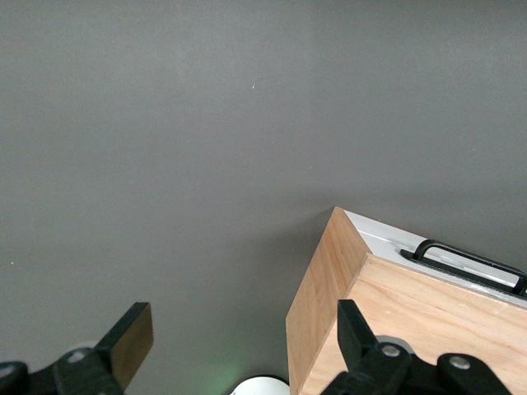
Q: So is the handle @ (489, 262) left of the fingers, or right of them?
(A) right (B) left
A: (A) right
Q: Is the handle @ (489, 262) beyond where the jaws end up after a 11 cm advance along their pointing direction?
(A) No (B) Yes
A: (B) Yes
